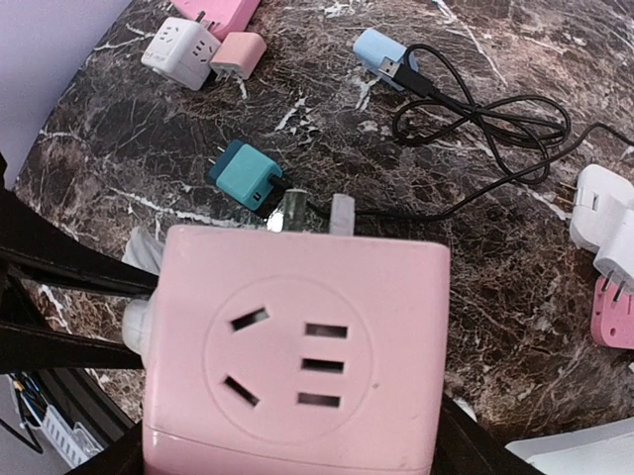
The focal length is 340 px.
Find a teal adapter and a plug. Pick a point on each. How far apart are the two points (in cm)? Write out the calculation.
Teal adapter: at (243, 170), depth ≈ 25.1 cm
Plug: at (181, 49), depth ≈ 27.1 cm
Offset in the image plane ≈ 14.4 cm
Depth offset = 27.1 - 25.1 = 2.0 cm
Distance = √(offset in the image plane² + depth offset²) = √(14.4² + 2.0²) = 14.5 cm
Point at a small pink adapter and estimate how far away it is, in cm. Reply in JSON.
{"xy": [293, 356], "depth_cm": 5.7}
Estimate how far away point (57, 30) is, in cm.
37.9
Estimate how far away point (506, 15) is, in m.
0.255
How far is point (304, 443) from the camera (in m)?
0.052
